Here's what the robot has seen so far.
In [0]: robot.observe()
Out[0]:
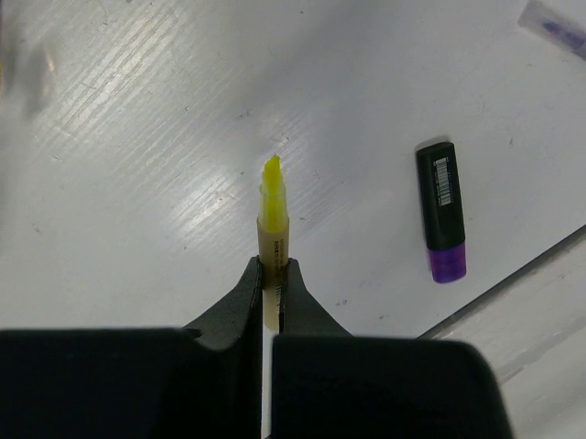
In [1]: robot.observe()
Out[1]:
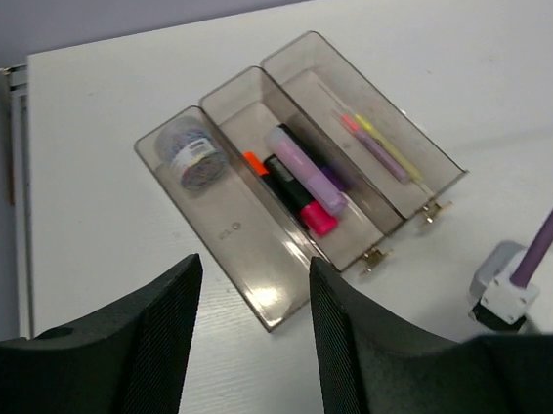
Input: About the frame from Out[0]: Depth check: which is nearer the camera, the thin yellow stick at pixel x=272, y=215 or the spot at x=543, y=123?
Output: Closer: the thin yellow stick at pixel x=272, y=215
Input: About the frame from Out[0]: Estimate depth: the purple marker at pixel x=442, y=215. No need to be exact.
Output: Roughly 24 cm from the viewpoint.
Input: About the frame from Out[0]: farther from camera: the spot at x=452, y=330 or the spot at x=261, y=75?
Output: I'd go with the spot at x=452, y=330.
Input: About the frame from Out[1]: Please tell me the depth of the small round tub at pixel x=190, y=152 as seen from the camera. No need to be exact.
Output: 37 cm from the camera.
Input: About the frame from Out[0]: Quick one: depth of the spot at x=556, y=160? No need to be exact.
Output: Maybe 25 cm.
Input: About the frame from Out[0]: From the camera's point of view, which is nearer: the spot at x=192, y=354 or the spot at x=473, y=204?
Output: Closer: the spot at x=192, y=354
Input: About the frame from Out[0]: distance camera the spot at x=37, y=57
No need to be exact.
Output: 18 cm or so.
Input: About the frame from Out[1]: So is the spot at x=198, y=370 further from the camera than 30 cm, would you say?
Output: Yes.
